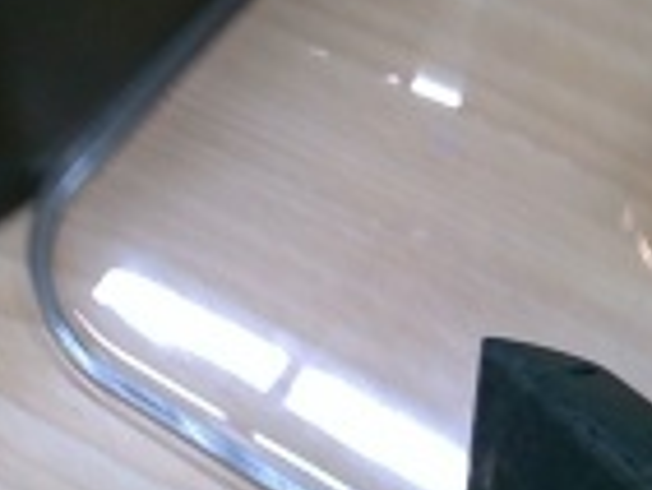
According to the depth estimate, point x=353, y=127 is 24.7 cm from the camera.
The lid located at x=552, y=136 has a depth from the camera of 25.4 cm.
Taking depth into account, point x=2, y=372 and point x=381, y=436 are 7.8 cm apart.
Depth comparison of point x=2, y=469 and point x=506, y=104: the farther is point x=506, y=104.
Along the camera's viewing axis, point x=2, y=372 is 19.7 cm out.
